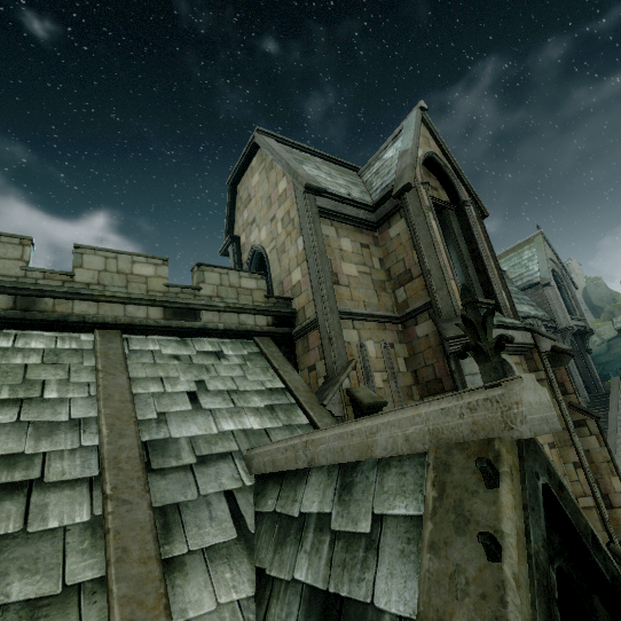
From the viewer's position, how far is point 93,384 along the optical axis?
280 inches

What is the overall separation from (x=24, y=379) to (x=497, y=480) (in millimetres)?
7735

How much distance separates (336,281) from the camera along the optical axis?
11.1 meters

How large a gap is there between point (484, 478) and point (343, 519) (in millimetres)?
1820

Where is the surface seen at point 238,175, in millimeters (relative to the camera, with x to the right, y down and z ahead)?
(-3177, -5959, 16543)

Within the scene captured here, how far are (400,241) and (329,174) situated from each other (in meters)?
4.18

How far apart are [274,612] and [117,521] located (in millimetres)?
2315

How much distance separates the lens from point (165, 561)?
4.55 meters

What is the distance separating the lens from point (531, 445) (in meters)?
2.75

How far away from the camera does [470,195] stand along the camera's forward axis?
14.1 meters

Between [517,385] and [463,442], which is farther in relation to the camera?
[463,442]

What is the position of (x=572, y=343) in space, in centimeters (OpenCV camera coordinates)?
(2272, 286, 3172)

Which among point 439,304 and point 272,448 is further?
point 439,304

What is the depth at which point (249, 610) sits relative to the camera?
4.33 metres

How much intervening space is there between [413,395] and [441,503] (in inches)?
328

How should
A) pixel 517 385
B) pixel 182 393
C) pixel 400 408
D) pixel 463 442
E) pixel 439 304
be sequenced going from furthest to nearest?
1. pixel 439 304
2. pixel 182 393
3. pixel 400 408
4. pixel 463 442
5. pixel 517 385

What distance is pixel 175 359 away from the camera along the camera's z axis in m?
8.79

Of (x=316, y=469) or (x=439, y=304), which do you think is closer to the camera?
(x=316, y=469)

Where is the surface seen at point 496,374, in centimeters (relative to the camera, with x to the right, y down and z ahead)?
(151, 52, 296)

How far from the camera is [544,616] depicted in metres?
2.15

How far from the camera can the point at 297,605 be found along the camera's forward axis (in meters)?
3.79

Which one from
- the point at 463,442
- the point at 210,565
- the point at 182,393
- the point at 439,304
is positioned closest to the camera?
the point at 463,442

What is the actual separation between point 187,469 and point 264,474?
1.28 metres
